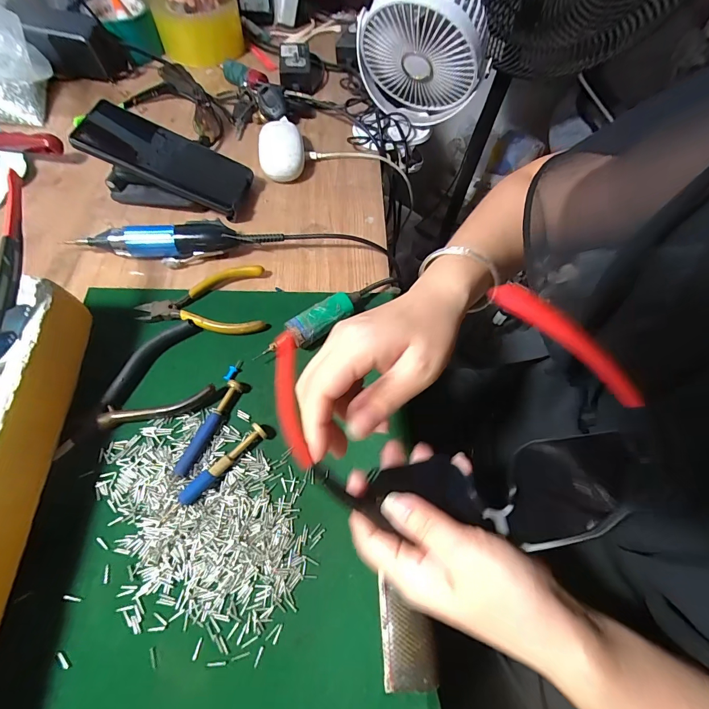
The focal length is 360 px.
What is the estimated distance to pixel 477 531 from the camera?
0.196 m

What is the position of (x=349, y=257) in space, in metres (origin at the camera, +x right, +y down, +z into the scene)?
(-0.006, -0.111, 0.412)

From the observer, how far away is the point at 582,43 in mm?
695

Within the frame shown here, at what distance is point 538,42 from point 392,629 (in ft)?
3.265

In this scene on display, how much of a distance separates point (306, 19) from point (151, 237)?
638 mm

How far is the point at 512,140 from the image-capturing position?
1.209 metres

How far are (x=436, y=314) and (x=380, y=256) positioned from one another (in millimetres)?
214

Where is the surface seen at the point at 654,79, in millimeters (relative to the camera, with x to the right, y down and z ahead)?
(878, -806, 1056)

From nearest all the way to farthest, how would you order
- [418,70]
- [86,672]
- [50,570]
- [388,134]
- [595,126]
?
1. [86,672]
2. [50,570]
3. [418,70]
4. [388,134]
5. [595,126]

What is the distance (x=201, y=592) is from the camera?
25.4 cm

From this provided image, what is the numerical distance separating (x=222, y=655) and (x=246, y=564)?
0.175 feet

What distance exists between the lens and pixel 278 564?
263mm

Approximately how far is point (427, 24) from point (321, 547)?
1.697 feet

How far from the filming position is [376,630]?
253 mm

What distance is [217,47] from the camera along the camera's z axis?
1.945 ft

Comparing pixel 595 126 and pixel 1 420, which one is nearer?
pixel 1 420

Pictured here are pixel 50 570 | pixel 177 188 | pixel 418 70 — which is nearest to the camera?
pixel 50 570

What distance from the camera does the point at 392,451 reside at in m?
0.245

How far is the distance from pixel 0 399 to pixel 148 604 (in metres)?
0.173

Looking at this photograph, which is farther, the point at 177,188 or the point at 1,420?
the point at 177,188

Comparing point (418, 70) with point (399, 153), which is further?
point (399, 153)

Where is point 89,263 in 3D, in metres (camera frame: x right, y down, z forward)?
(-0.286, -0.098, 0.388)

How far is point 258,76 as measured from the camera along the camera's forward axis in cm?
52.4
